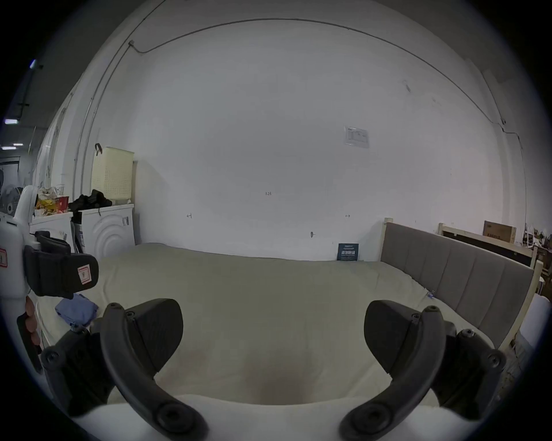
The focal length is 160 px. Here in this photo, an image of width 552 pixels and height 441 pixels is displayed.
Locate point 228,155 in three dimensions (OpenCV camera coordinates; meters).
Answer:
(-0.362, -0.497, 1.145)

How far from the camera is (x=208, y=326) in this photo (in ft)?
1.428

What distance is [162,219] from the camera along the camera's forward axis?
1.226 m

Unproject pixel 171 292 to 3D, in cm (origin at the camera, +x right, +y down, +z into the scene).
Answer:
(-45.9, 31.4, 57.7)

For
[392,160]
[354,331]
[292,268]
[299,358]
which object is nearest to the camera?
[299,358]

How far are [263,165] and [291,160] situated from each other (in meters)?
0.209

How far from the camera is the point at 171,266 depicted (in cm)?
83.4

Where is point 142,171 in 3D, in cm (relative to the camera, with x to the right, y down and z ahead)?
(-128.6, -47.9, 118.2)

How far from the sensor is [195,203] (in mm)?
1196

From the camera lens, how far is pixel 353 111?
1.054m

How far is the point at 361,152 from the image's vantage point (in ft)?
3.608

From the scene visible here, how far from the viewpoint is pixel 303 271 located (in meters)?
0.937

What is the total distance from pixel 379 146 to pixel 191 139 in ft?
5.110

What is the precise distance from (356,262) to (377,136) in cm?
104.0

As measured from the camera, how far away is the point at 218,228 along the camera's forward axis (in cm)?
121.0

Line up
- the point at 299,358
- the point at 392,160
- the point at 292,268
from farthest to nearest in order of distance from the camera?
1. the point at 392,160
2. the point at 292,268
3. the point at 299,358

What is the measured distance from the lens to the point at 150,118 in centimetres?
111.1

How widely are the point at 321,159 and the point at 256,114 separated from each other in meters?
0.614

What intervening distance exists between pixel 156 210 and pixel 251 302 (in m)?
1.226

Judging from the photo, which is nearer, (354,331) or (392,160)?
(354,331)

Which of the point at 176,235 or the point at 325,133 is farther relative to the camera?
the point at 176,235

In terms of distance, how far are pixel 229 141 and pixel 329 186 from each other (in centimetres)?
83.1

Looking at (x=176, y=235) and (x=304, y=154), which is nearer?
(x=304, y=154)
